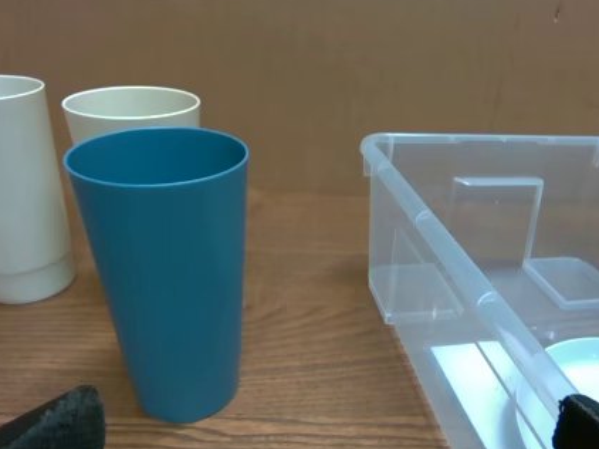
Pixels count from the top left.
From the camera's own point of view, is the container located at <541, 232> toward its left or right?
right
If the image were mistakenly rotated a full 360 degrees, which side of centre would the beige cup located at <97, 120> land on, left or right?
left
